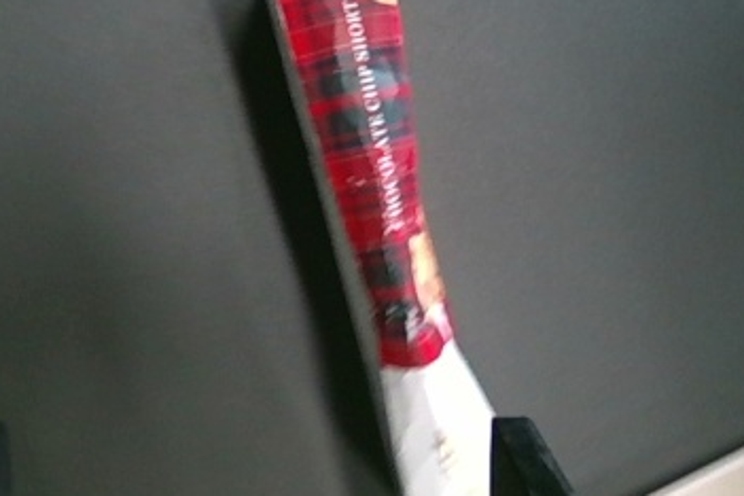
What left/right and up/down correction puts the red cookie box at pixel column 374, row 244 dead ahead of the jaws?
Right by 3.5 centimeters, then up by 0.7 centimeters
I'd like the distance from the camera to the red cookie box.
26.8 centimeters
